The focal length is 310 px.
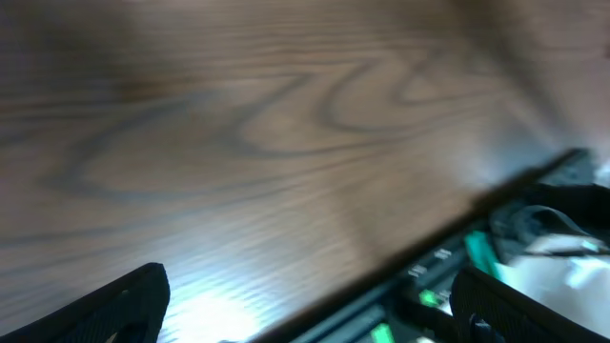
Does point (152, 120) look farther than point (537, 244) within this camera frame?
No

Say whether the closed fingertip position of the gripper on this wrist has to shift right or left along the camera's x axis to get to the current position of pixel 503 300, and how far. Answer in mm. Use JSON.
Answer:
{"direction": "right", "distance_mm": 47}

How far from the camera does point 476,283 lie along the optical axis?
84 millimetres

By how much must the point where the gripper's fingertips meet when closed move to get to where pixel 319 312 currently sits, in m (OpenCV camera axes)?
(0.011, 0.091, 0.177)

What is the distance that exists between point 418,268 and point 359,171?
0.373ft

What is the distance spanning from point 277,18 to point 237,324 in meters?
0.265

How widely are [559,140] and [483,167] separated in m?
0.202

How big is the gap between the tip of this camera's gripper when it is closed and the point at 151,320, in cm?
4.7

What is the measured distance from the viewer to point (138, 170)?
0.222 metres

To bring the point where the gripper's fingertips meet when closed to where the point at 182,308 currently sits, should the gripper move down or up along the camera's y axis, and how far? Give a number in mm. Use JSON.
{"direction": "down", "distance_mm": 67}

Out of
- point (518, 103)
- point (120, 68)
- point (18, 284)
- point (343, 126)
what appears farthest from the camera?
point (518, 103)

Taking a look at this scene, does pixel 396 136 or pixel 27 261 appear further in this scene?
pixel 396 136

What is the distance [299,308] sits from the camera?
26.8 centimetres

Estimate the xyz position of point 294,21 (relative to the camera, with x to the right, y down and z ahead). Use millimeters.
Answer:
(-13, -141, 289)

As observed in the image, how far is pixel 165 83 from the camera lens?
23.4 cm

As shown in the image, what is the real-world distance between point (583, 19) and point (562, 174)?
13.51 inches

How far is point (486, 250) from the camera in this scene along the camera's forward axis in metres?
0.346

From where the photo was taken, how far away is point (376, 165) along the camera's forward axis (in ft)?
1.045

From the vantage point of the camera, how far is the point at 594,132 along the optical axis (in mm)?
543

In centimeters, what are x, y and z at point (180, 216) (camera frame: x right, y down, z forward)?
(-9.6, 3.4, 23.2)

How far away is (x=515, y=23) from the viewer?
45.7 centimetres

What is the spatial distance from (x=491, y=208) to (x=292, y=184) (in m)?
0.265

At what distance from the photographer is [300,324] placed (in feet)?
0.870

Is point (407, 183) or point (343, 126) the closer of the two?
point (343, 126)

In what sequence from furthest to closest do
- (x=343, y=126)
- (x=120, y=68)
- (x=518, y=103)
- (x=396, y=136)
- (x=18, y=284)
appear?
(x=518, y=103) > (x=396, y=136) > (x=343, y=126) > (x=120, y=68) > (x=18, y=284)

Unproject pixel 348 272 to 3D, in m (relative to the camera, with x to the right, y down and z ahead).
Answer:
(0.038, 0.095, 0.293)

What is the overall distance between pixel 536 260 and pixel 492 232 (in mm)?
139
